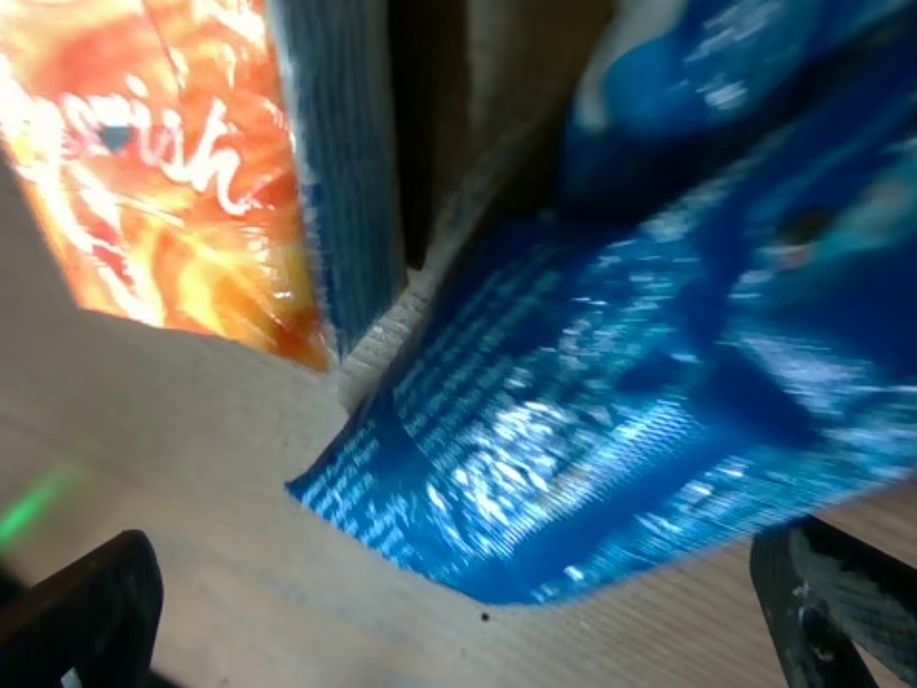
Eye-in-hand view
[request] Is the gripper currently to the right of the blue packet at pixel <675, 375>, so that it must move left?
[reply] No
